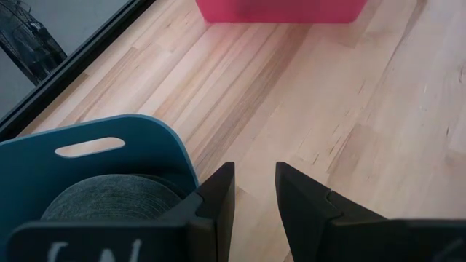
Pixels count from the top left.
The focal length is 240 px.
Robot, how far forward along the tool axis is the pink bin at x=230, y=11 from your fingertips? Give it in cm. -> ~29.7 cm.
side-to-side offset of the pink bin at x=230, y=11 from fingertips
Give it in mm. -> 18 mm to the left.
